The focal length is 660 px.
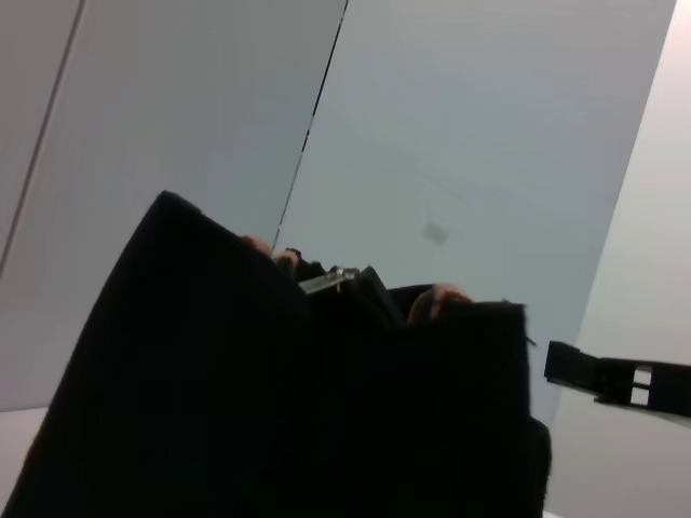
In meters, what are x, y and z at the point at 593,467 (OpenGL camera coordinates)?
(0.661, -0.535, -1.724)

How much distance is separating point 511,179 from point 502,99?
10.4cm

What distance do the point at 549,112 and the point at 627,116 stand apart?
0.301 ft

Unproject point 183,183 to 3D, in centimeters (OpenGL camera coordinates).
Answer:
(-16.0, 8.1, -68.0)

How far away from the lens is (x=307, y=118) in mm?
889

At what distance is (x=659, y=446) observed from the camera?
5.556ft

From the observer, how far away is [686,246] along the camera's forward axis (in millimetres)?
1860

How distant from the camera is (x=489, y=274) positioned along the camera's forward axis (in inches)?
32.79

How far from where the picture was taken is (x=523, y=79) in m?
0.84

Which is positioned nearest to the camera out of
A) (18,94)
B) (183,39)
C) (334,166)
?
(18,94)

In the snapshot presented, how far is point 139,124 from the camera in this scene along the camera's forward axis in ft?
1.96

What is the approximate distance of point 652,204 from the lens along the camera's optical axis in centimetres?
186.8

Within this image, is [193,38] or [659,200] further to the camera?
[659,200]

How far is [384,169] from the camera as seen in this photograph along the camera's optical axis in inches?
34.49

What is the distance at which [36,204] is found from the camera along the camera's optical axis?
0.52 metres

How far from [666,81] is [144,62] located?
1.60 m

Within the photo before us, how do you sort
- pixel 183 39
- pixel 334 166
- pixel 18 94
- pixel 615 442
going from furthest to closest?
pixel 615 442 → pixel 334 166 → pixel 183 39 → pixel 18 94

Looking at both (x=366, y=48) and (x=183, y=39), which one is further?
(x=366, y=48)

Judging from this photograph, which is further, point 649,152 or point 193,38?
point 649,152

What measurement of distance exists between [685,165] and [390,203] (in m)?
1.27

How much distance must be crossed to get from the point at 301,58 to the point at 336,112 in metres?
0.10

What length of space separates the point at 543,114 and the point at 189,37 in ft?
1.48

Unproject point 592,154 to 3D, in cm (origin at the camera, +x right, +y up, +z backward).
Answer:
(31.2, 13.2, -81.6)
